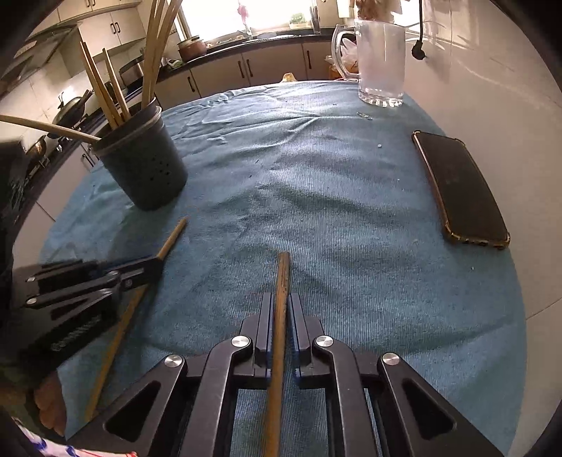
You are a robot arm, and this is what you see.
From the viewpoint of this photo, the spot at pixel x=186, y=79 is 41.2 in away.
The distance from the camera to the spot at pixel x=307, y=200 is 6.7 in.
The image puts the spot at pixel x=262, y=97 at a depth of 13.1 in.
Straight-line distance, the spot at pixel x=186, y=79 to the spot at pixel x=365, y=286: 63.0 in.
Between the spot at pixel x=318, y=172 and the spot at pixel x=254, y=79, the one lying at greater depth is the spot at pixel x=254, y=79.
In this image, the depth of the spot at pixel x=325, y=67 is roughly 37.0 in.
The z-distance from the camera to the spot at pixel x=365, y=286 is 4.9 in.
